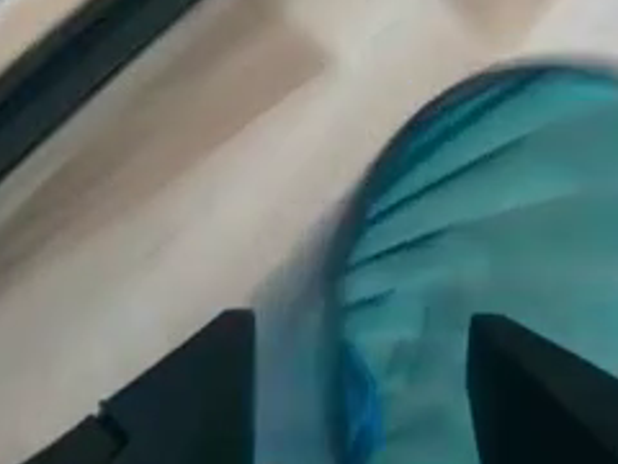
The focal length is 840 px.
- Do you think the point at (240, 364) or the point at (251, 148) is closer to the camera? Return JSON.
- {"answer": "point at (240, 364)"}
- How much is the distance from the point at (119, 295) to the point at (251, 148) (centimeters)? Return JSON.
- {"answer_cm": 7.4}
- In this picture, how far from the camera is the point at (99, 86) (centimeters)? Return JSON.
- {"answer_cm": 30.2}
- how far apart the point at (240, 364) and the point at (55, 372)
Report lengths in centimeters. Return JSON.
- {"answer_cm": 19.9}
- Camera-to-point at (55, 372) range (centimeters)? Return JSON.
- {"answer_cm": 27.0}
